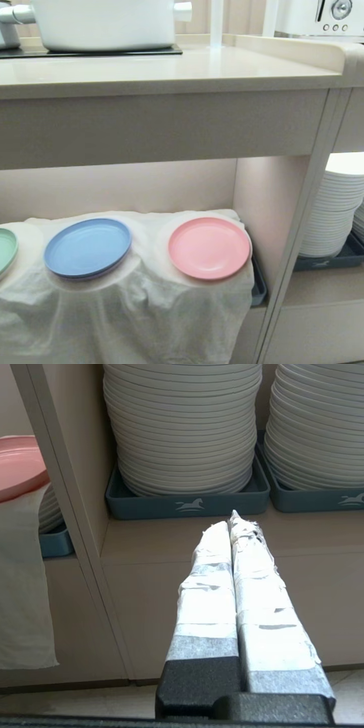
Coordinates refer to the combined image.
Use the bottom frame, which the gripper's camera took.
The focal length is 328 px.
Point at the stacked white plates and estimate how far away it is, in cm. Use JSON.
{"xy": [181, 425], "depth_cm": 43.8}
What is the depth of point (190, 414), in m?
0.43
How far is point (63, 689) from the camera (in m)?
0.70
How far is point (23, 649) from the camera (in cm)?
52.6
